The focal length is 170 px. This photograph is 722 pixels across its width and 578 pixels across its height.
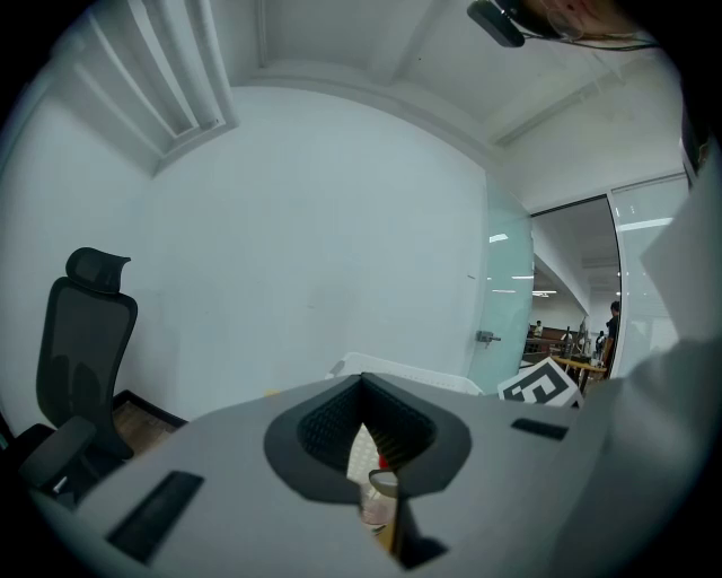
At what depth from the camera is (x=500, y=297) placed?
1.14 metres

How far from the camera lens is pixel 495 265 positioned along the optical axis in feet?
3.73

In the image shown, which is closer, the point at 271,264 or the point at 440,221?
the point at 271,264

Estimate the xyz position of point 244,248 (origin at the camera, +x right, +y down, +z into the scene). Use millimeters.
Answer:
(-579, -203, 737)

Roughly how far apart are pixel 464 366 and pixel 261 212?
65.80 inches

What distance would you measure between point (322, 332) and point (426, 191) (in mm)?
1099

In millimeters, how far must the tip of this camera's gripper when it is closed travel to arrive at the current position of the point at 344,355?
828

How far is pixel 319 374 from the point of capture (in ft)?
2.77

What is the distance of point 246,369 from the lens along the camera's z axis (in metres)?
0.74

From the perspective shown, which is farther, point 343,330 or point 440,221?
point 440,221

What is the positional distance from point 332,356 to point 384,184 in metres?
1.03

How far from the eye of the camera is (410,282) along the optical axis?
97.6cm

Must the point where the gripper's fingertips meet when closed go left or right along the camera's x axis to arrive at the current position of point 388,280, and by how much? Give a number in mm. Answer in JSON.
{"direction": "right", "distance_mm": 146}

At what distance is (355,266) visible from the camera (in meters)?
0.89

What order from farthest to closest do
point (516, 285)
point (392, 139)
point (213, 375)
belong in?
point (516, 285) → point (392, 139) → point (213, 375)

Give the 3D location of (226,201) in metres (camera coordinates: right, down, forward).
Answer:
(-0.707, -0.465, 0.697)

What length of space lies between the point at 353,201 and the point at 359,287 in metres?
0.48

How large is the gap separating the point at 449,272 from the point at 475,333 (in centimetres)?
46.8

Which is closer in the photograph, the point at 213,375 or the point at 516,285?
the point at 213,375

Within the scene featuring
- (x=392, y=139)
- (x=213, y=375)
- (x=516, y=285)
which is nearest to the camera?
(x=213, y=375)

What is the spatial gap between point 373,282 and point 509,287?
1.22 m

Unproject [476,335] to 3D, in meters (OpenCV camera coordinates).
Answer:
(0.799, 0.319, 1.025)

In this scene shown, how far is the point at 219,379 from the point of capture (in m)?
0.70

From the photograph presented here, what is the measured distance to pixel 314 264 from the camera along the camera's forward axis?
2.729 feet

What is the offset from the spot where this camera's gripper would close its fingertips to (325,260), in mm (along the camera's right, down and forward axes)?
(-188, -204, 737)

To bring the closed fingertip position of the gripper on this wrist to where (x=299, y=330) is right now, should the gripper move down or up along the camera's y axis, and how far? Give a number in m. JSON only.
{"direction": "down", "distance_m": 0.150}

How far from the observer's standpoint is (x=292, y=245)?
80.2cm
